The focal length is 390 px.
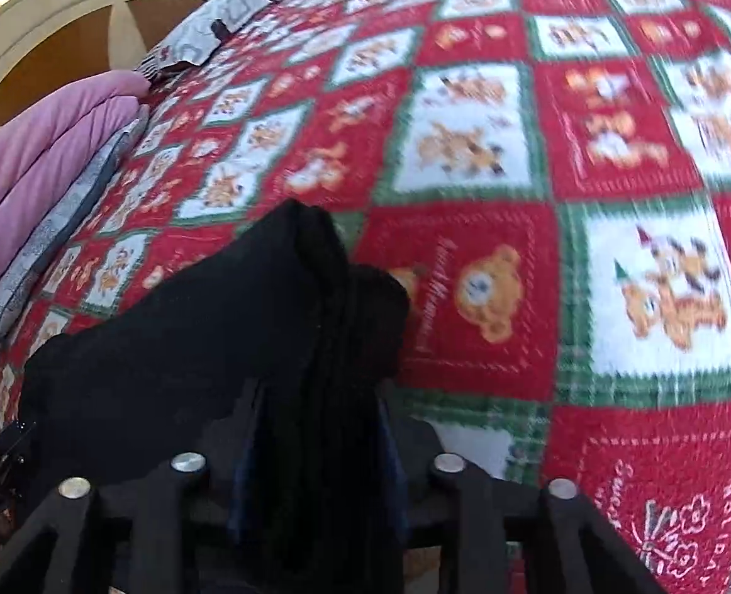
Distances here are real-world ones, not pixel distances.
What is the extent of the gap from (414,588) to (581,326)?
105 millimetres

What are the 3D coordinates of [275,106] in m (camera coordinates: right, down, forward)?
(-0.086, -0.192, 0.346)

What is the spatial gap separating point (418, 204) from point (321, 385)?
0.379ft

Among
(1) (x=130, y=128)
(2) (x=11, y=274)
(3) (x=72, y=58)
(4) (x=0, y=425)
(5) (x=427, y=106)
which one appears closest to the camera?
(5) (x=427, y=106)

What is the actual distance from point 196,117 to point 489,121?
40.9 cm

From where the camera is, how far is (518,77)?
21.9cm

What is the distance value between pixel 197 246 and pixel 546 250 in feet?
0.722

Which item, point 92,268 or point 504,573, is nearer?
point 504,573

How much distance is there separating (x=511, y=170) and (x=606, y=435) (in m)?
0.131

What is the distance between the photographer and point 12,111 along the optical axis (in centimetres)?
56.5

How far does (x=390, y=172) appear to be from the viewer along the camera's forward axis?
20.9 cm

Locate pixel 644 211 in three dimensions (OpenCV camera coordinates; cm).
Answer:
(12.6, -3.6, 13.6)

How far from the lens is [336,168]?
0.233 m

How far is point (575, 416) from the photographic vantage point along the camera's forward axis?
4.32 inches

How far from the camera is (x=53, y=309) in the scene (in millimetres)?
330

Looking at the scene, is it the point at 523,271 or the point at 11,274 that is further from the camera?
the point at 11,274

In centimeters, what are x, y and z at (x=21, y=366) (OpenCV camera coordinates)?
(-39.2, 8.5, 30.8)

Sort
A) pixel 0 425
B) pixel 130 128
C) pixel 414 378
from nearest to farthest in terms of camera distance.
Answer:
pixel 414 378 → pixel 0 425 → pixel 130 128

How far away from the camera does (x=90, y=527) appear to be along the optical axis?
48mm

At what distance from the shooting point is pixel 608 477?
9.5 cm

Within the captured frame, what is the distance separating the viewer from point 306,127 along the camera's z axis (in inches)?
11.23

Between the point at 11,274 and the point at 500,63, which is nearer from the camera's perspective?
the point at 500,63

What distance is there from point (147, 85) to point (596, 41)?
0.738m
